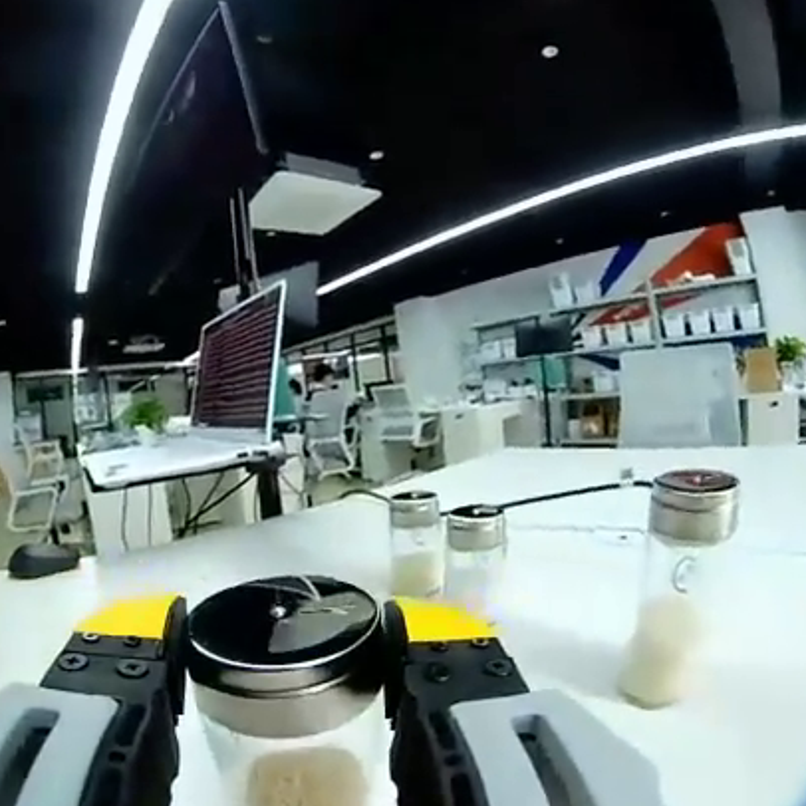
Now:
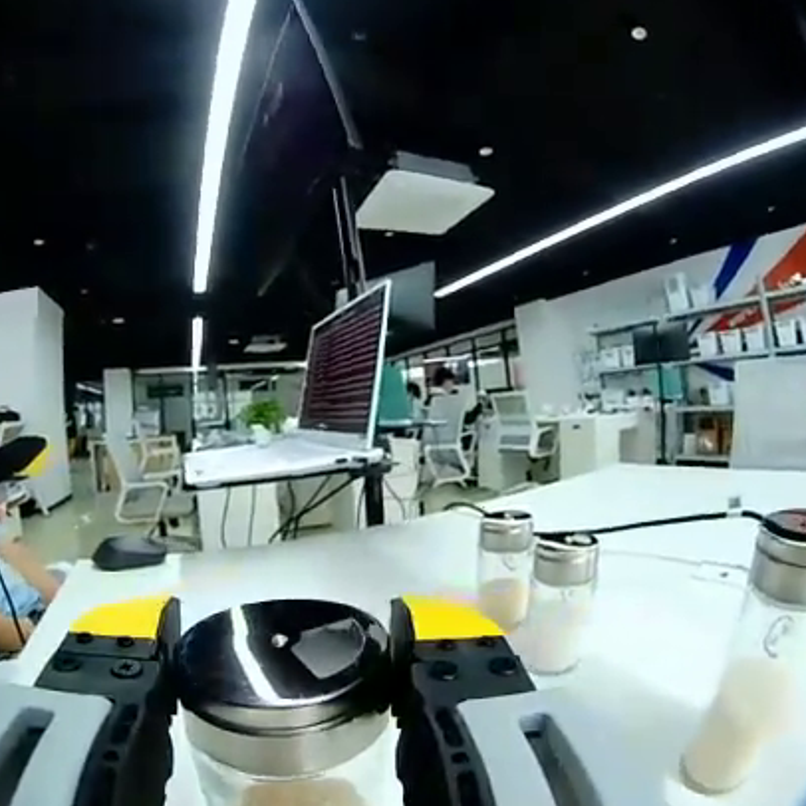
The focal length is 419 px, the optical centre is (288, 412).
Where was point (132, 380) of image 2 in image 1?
[12, 384]
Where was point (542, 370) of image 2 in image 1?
[422, 363]
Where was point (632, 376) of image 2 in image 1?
[514, 367]
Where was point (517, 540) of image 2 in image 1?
[425, 517]
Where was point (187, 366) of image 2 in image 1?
[67, 368]
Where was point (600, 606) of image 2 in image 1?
[512, 566]
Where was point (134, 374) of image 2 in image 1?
[14, 377]
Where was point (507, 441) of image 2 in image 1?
[390, 432]
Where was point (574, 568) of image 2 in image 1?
[485, 535]
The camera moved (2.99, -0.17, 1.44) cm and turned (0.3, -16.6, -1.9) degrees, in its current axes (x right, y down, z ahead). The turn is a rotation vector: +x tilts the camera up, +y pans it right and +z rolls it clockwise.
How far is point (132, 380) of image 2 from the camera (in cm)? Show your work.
Match in image 1: (12, 384)
Lens distortion: too large to triangulate
Depth ≈ 563.1 cm
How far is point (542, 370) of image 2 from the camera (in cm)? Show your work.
Match in image 1: (422, 363)
Lens distortion: too large to triangulate
Depth ≈ 467.2 cm
